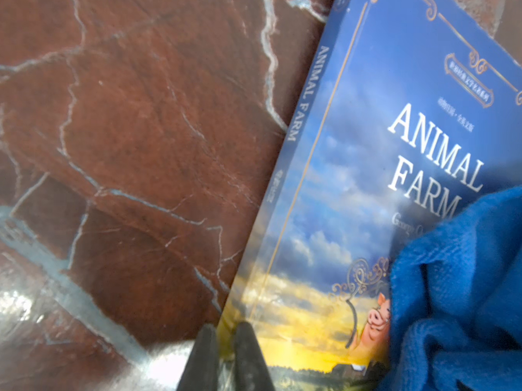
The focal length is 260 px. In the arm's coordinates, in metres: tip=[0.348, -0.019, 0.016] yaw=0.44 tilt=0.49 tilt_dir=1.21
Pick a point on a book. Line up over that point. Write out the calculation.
Book: at (424, 123)
Where the gripper would land: (225, 333)
Error right in the picture ≈ 0.093 m
Error up in the picture ≈ 0.073 m
Picture right, in the arm's axes = (cos(yaw), sin(yaw)) = (cos(0.44), sin(0.44)) = (0.905, 0.426)
Picture up, in the arm's axes = (-sin(yaw), cos(yaw)) = (-0.426, 0.905)
Move = error right × picture right + error up × picture up = 0.093 × (0.905, 0.426) + 0.073 × (-0.426, 0.905) = (0.053, 0.106) m
Target = tip + move = (0.348, -0.019) + (0.053, 0.106) = (0.401, 0.087) m
Distance to move = √(0.053² + 0.106²) = 0.119 m
Lined up already (within 0.02 m)? 0.119 ≥ 0.02, so no
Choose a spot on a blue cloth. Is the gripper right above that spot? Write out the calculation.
Blue cloth: at (458, 309)
Where the gripper would land: (225, 333)
Error right in the picture ≈ 0.097 m
Error up in the picture ≈ 0.000 m
Picture right, in the arm's axes = (cos(yaw), sin(yaw)) = (cos(0.44), sin(0.44)) = (0.905, 0.426)
Picture up, in the arm's axes = (-sin(yaw), cos(yaw)) = (-0.426, 0.905)
Move = error right × picture right + error up × picture up = 0.097 × (0.905, 0.426) + 0.000 × (-0.426, 0.905) = (0.088, 0.041) m
Target = tip + move = (0.348, -0.019) + (0.088, 0.041) = (0.436, 0.022) m
Distance to move = √(0.088² + 0.041²) = 0.097 m
Lined up (within 0.02 m)? 0.097 ≥ 0.02, so no
